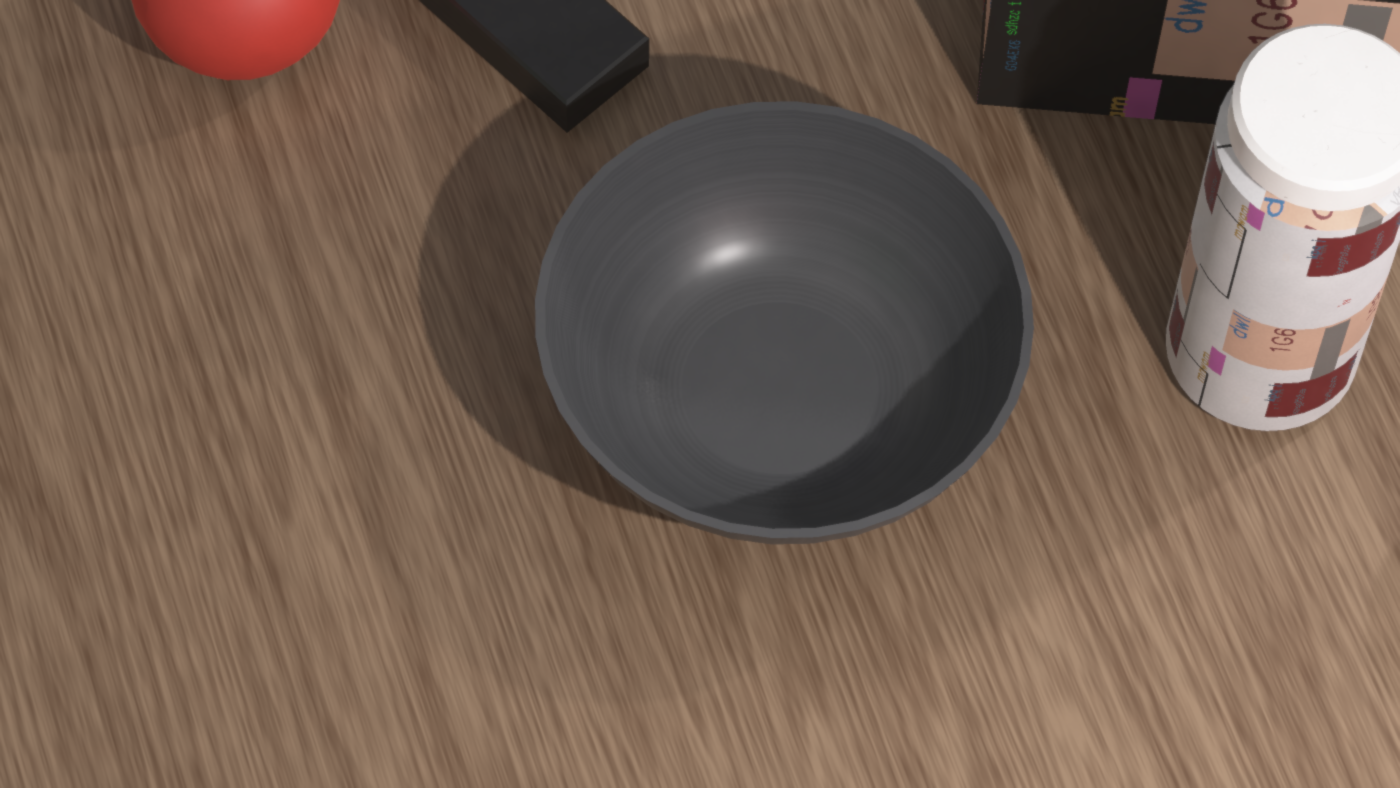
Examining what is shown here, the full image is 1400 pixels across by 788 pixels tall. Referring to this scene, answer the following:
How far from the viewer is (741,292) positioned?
1.303m

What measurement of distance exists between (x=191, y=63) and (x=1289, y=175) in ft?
1.184

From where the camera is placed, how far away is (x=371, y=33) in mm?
1351

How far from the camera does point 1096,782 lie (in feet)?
4.045

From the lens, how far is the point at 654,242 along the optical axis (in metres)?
1.293

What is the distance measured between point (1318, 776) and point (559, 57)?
1.083 feet

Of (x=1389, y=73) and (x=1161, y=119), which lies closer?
(x=1389, y=73)

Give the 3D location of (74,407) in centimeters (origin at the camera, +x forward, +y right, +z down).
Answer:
(128.6, -19.3, 0.4)

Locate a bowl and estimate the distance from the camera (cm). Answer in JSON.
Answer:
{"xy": [784, 321], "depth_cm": 129.9}

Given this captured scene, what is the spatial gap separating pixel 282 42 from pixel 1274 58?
1.052 ft

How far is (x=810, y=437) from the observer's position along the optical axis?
1.281m

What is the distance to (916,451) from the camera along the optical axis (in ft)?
4.165

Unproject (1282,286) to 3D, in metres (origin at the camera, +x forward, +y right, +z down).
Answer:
(1.204, 0.168, -0.031)

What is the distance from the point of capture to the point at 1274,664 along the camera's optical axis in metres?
1.252

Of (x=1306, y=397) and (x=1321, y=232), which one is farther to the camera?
(x=1306, y=397)

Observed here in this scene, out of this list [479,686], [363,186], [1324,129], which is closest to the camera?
[1324,129]

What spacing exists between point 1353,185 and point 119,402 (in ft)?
1.273

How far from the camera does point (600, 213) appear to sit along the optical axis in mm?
1274
